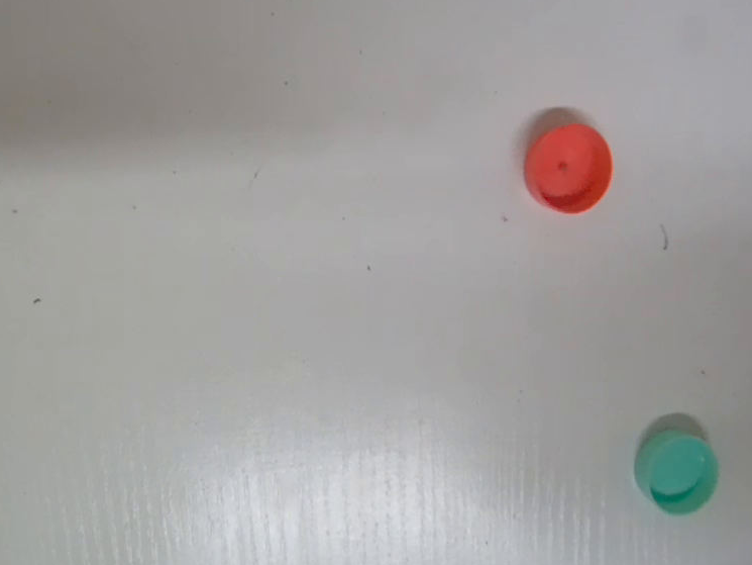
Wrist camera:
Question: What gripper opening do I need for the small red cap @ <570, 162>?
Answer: 28 mm

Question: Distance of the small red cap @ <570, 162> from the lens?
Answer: 216 mm

